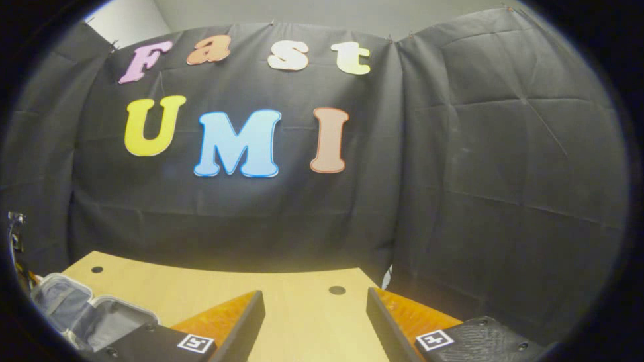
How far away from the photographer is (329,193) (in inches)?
30.24

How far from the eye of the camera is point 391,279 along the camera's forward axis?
78.3 cm

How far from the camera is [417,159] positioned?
73.3 cm

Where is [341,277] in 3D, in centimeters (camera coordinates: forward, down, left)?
(62.4, 35.6, -6.7)

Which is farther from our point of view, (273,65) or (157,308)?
(273,65)

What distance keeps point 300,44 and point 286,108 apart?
1.317ft

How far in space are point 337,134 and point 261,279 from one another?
0.63 meters

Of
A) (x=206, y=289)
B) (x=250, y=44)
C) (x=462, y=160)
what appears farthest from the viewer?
(x=250, y=44)

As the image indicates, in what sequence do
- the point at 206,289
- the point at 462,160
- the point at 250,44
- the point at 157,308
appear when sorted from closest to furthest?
1. the point at 157,308
2. the point at 206,289
3. the point at 462,160
4. the point at 250,44

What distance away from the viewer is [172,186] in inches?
24.70

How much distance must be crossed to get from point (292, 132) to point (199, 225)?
1.671 ft

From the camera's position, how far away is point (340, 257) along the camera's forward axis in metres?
0.78

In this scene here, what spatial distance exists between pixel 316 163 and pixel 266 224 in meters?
0.30

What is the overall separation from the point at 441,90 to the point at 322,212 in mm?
694

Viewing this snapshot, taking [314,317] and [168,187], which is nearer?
[314,317]

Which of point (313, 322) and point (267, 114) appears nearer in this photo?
point (313, 322)

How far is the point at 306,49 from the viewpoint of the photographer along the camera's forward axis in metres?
0.77

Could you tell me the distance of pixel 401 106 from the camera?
79.3cm

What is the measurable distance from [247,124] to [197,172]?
0.26m

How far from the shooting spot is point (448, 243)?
57.3 cm

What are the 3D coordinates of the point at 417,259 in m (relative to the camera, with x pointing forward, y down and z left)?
(0.668, 0.319, -0.352)

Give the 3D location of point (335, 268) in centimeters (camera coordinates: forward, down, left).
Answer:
(77.0, 39.0, -5.7)

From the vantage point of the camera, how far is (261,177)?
71.0cm
